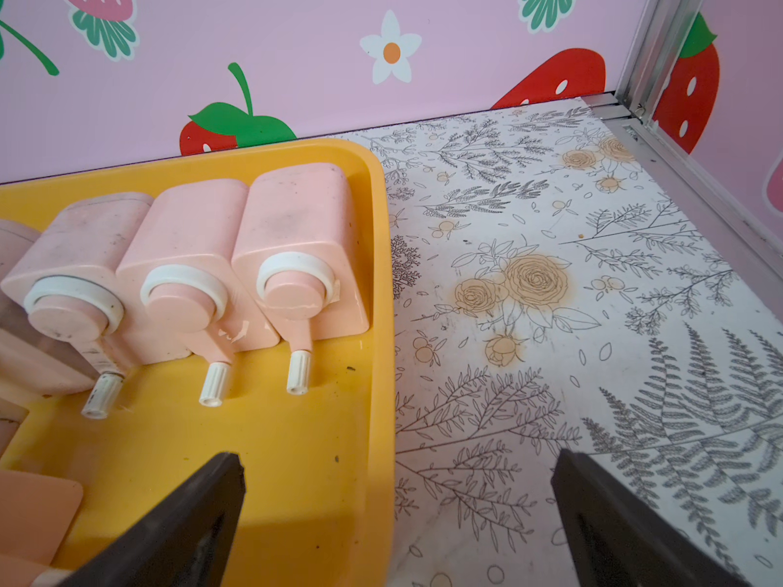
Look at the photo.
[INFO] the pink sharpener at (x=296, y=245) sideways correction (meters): left: 0.046
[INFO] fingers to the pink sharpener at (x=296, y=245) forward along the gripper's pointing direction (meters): 0.076
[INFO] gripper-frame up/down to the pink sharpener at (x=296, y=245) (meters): up: 0.038
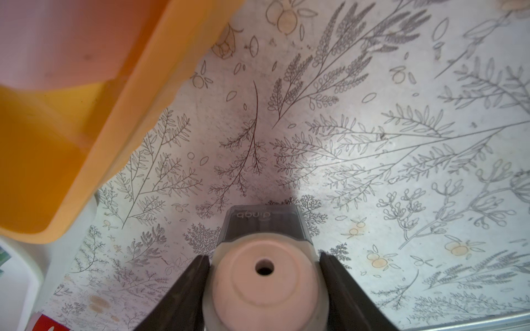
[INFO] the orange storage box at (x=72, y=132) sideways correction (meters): left: 0.161
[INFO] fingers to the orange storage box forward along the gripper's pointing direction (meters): 0.086
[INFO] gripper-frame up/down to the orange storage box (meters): up: 0.039
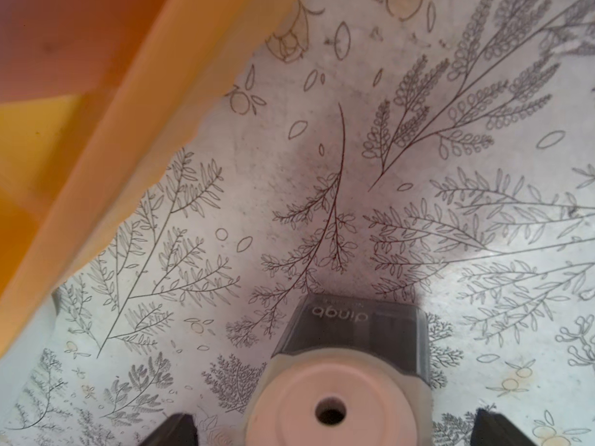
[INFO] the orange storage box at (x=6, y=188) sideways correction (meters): left: 0.158
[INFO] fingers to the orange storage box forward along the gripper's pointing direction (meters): 0.089
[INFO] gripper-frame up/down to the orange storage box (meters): up: 0.043
